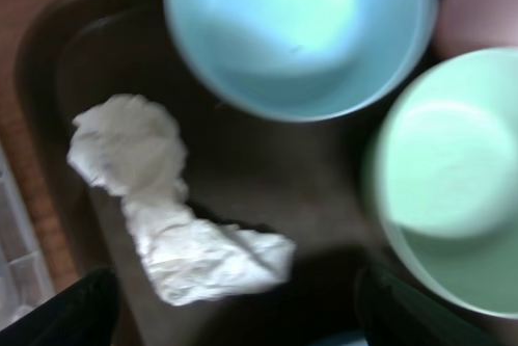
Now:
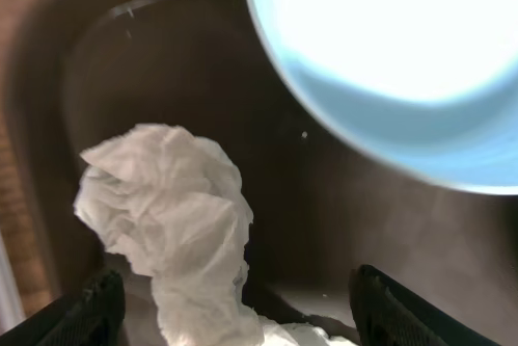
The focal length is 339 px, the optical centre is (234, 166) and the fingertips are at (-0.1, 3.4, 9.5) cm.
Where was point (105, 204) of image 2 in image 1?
[90, 151]
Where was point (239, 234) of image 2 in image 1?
[175, 160]
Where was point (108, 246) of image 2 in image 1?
[93, 181]
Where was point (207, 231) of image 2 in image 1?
[155, 159]
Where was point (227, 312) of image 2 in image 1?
[170, 209]
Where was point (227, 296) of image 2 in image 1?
[169, 201]
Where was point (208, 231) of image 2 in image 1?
[156, 159]
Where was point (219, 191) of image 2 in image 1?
[163, 135]
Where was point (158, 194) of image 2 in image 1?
[125, 139]
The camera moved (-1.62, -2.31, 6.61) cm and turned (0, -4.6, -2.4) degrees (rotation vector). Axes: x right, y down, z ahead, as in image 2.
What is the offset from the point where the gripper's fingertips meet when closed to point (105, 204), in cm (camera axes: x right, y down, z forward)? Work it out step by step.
Match in image 1: (90, 151)
Lens distortion: small
Corrected for the turn = (90, 151) rotated by (0, 4.6, 2.4) degrees = (122, 146)
Disparity in y = 146 - 204 = -58 px
Pixels from centre = 146 - 166 = -20 px
Depth = (focal length * move down - pixels from centre * move ahead) / disparity = (339 * (-2.31) - (-20) * 6.61) / (-58) = (-783.09 - (-132.2)) / (-58) = -650.89 / (-58) = 11.2 cm
Right of the camera = (x - centre x) * depth / focal length = (105 - 234) * 11.2 / 339 = -4.3 cm
Down from the camera = (y - centre y) * depth / focal length = (204 - 166) * 11.2 / 339 = 1.3 cm
From the fingertips = (right, down, depth) - fingertips = (-4.3, 1.3, 11.2) - (-0.1, 3.4, 9.5) = (-4.2, -2.1, 1.7) cm
Would closing now pinch that exact spot? no
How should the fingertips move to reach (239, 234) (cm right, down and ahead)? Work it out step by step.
Match in image 1: (175, 160)
Lens distortion: small
Corrected for the turn = (175, 160) rotated by (0, 4.6, 2.4) degrees = (203, 158)
Disparity in y = 158 - 234 = -76 px
Pixels from centre = 158 - 166 = -8 px
Depth = (focal length * move down - pixels from centre * move ahead) / disparity = (339 * (-2.31) - (-8) * 6.61) / (-76) = (-783.09 - (-52.88)) / (-76) = -730.21 / (-76) = 9.6 cm
Right of the camera = (x - centre x) * depth / focal length = (239 - 234) * 9.6 / 339 = 0.1 cm
Down from the camera = (y - centre y) * depth / focal length = (234 - 166) * 9.6 / 339 = 1.9 cm
From the fingertips = (right, down, depth) - fingertips = (0.1, 1.9, 9.6) - (-0.1, 3.4, 9.5) = (0.2, -1.5, 0.1) cm
Would closing now pinch that exact spot? maybe
